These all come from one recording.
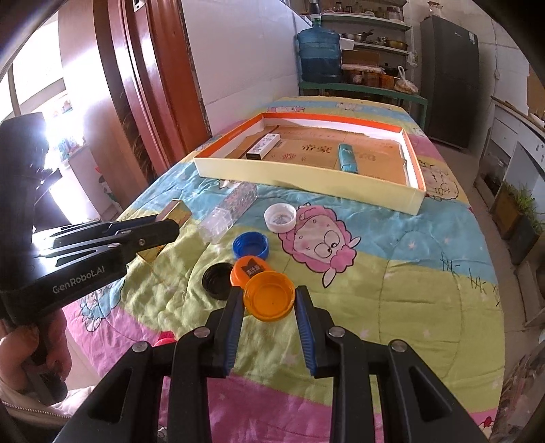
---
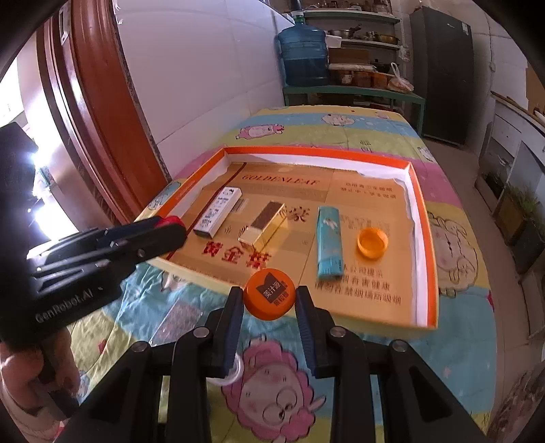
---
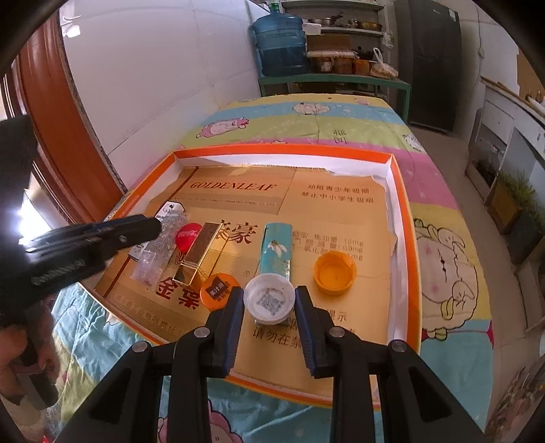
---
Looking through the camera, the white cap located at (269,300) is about 12 cm away.
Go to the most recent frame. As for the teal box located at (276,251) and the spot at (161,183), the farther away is the spot at (161,183).
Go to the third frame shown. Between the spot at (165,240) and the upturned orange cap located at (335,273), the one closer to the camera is the upturned orange cap located at (335,273).
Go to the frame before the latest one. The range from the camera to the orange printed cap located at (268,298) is 11 cm.
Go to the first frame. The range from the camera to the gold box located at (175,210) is 16 cm.
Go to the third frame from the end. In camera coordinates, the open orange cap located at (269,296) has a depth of 12 cm.
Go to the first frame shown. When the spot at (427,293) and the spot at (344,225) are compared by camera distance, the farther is the spot at (344,225).
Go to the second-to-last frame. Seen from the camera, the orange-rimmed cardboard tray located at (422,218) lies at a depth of 17 cm.
